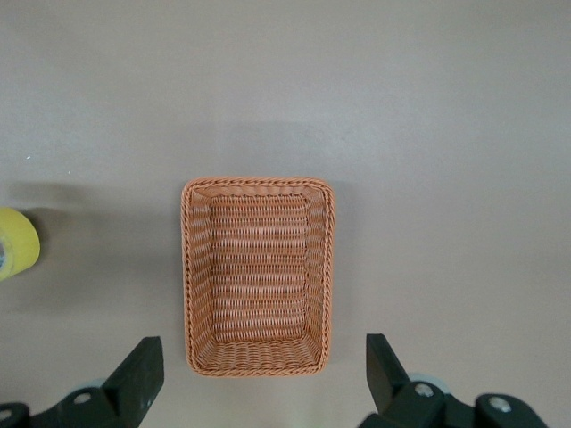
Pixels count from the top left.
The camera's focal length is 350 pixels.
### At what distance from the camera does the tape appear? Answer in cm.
Roughly 54.3 centimetres.

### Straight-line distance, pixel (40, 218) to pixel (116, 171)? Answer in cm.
Roughly 16.0 centimetres.

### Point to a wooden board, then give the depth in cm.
No wooden board in view, so I can't say.

